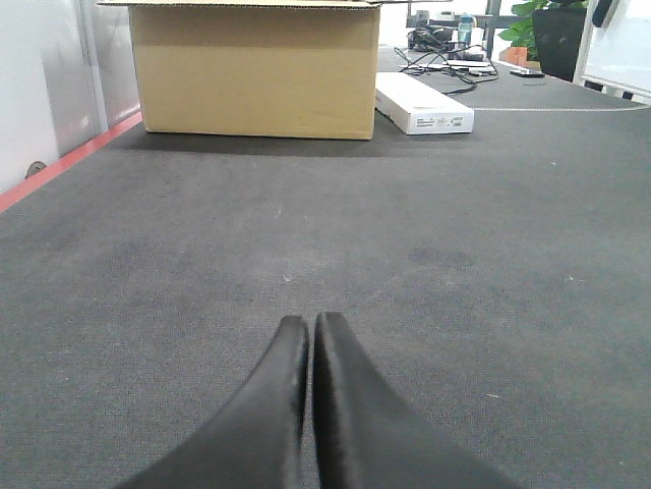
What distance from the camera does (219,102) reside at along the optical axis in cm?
98.0

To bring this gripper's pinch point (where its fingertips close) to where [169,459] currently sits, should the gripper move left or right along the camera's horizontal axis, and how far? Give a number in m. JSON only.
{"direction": "left", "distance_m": 0.018}

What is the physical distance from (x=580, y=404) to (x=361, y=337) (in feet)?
0.517

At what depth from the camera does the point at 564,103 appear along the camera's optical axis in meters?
1.389

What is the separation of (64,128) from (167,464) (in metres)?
0.997

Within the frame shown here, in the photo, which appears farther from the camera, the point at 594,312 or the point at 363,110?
the point at 363,110

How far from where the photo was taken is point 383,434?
71mm

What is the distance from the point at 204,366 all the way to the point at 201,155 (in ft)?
1.867

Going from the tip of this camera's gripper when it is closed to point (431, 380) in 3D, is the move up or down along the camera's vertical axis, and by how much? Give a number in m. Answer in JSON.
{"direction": "down", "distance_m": 0.083}

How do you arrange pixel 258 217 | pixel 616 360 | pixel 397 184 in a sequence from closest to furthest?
pixel 616 360 < pixel 258 217 < pixel 397 184

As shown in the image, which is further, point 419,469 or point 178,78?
point 178,78

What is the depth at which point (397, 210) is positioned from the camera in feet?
2.168

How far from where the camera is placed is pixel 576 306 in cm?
45.3

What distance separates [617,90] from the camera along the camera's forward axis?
5.036ft

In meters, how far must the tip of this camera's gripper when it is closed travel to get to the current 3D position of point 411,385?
0.261

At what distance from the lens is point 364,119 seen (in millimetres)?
975

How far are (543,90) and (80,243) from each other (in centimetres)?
148.6

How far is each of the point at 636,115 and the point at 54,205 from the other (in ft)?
4.202

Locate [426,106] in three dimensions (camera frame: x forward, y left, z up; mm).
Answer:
(1078, -237, 247)

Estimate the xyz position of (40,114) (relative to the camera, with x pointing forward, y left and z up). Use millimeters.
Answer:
(850, 461, 180)

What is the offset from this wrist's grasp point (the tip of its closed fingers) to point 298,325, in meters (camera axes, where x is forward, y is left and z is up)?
(-0.012, 0.004, 0.008)

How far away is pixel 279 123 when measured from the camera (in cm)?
98.8

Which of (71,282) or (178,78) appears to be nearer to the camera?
(71,282)

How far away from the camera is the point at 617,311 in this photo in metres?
0.447

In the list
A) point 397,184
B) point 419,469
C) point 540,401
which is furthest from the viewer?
point 397,184

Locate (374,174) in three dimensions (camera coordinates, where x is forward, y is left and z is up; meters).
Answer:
(0.799, -0.094, 0.075)

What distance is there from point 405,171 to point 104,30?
29.13 inches
